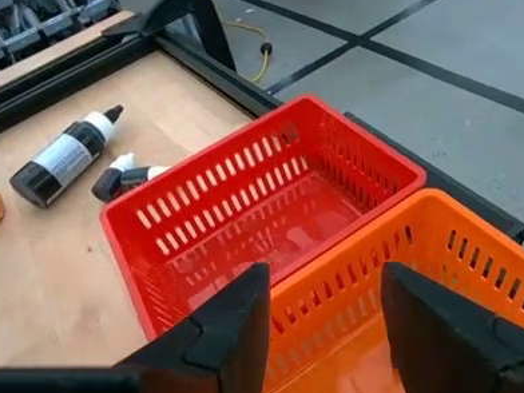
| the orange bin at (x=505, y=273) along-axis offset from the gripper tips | 6 centimetres |
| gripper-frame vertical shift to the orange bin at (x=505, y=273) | down by 3 centimetres |
